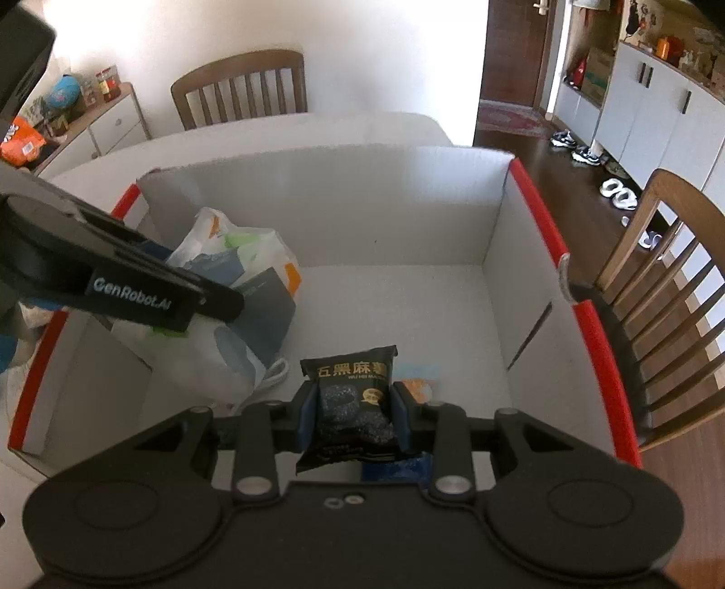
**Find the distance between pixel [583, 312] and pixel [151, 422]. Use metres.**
Looks like 0.27 m.

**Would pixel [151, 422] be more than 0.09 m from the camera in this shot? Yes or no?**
yes

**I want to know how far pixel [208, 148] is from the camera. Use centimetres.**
Around 45 cm.

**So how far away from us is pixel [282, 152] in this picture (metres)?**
Estimated at 0.20 m.

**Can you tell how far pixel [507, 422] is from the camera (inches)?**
Roughly 3 in from the viewpoint.

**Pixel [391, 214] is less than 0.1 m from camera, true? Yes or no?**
no

